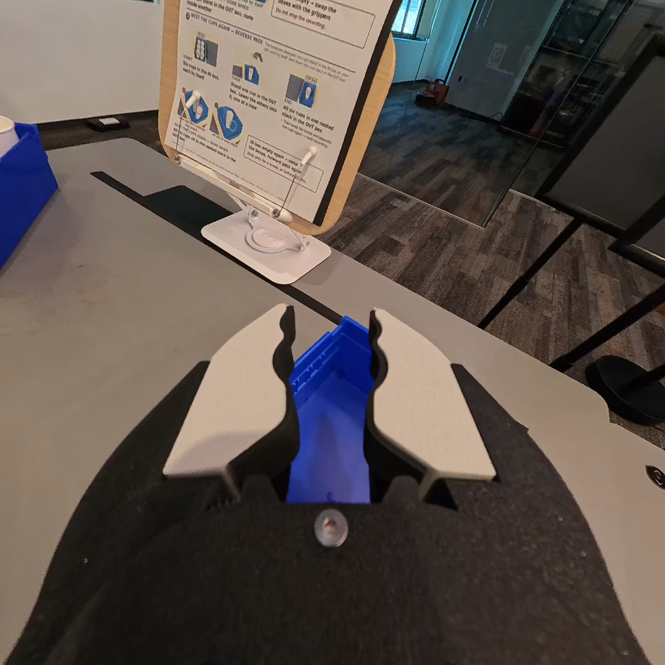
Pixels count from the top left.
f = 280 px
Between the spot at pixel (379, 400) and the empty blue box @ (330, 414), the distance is 30.1 cm.
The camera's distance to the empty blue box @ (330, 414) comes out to 36.5 cm.
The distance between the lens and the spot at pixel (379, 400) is 7.8 cm.
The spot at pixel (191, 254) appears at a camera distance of 51.0 cm.
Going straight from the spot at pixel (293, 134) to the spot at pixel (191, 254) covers 27.7 cm.
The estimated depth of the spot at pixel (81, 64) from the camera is 215.2 cm.
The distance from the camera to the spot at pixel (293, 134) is 36.0 cm.
